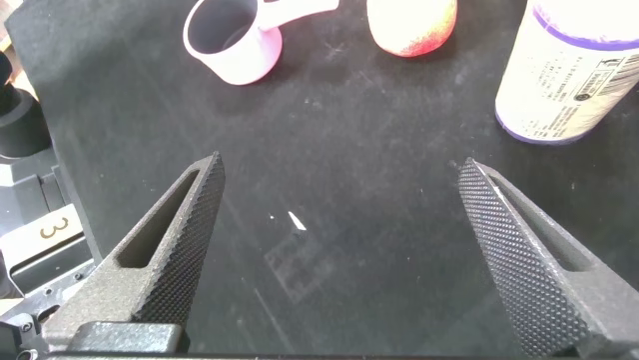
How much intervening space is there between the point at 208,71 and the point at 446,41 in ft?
0.840

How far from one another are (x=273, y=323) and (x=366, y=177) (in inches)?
5.57

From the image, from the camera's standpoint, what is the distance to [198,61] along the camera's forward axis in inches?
15.13

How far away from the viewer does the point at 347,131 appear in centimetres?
28.8

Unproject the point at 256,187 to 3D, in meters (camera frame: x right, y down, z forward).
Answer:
(-0.057, 0.004, 0.305)

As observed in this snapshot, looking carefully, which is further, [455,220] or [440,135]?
[440,135]

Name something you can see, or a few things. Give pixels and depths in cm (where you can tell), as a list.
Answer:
- canister (569,69): 15.5 cm
- pan (235,40)

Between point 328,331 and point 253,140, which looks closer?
point 328,331

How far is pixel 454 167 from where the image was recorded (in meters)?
0.248

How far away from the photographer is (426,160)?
25.7 cm

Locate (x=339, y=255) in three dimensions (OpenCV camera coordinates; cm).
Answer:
(1.8, 5.7, 25.9)

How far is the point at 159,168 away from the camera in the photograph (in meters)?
0.357

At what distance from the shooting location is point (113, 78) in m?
0.434

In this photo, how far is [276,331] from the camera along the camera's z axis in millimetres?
259

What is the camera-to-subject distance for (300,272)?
267mm

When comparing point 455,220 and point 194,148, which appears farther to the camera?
point 194,148

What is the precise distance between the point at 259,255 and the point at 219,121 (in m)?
0.153

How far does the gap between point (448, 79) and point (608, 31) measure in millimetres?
137
